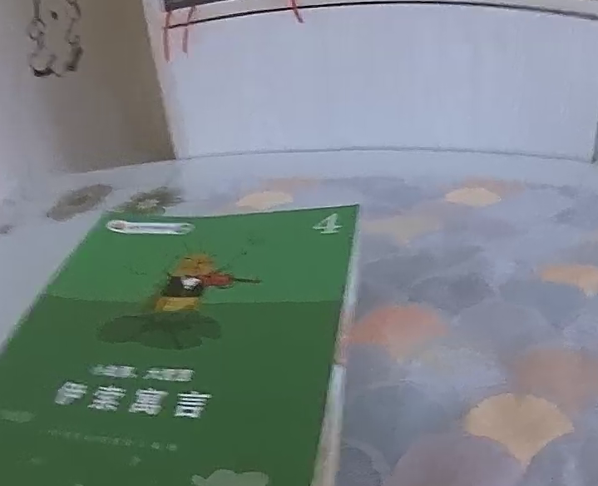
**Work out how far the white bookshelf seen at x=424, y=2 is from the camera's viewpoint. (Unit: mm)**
about 483 mm

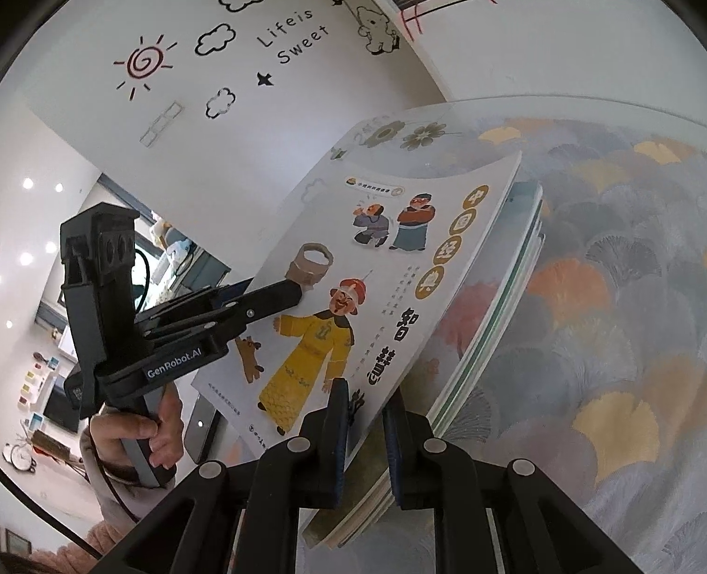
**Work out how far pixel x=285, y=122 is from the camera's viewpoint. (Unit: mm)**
about 1284 mm

